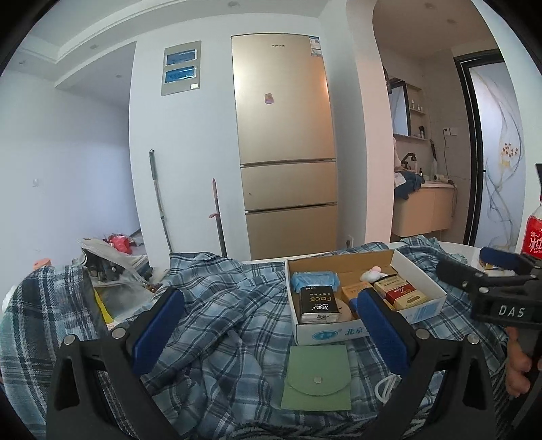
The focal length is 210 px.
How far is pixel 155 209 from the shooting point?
1.521 m

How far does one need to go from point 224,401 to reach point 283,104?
1.164 m

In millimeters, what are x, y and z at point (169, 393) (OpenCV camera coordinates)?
(-103, 167, 142)

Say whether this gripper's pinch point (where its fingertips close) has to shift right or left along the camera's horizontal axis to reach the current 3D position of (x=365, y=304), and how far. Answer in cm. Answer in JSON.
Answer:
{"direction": "right", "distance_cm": 5.2}

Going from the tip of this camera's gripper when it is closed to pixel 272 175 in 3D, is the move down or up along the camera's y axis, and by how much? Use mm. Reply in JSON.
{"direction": "up", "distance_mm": 310}

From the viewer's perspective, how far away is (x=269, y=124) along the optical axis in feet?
3.233

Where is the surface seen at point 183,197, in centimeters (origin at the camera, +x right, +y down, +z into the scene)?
(-68.6, -24.4, 152.9)

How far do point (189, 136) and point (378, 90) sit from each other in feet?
4.657

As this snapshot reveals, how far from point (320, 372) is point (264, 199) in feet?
3.179

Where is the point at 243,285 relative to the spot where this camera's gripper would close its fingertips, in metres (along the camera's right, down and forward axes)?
(-0.053, 0.075, 0.255)

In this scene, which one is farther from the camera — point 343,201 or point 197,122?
point 343,201

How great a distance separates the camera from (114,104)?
2220mm

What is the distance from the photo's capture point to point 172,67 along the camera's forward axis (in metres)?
1.184

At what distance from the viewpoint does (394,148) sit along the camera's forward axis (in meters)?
1.191

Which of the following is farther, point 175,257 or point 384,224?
point 384,224

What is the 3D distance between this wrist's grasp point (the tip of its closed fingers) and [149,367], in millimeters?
89

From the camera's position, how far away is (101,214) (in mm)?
2277

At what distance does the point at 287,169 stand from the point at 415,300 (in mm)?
927

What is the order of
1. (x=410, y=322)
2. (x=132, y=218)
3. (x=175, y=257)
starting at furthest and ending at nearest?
(x=132, y=218)
(x=175, y=257)
(x=410, y=322)

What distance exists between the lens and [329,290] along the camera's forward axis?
28.3 cm

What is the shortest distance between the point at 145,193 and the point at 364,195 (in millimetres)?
1661

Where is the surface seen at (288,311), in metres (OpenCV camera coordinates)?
(0.028, 0.132, 0.315)

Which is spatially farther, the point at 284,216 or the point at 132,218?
the point at 132,218

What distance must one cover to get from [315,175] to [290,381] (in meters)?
1.042

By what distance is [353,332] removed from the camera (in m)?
0.227

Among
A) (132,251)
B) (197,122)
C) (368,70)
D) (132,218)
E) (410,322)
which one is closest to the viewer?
(410,322)

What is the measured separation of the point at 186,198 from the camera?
5.031ft
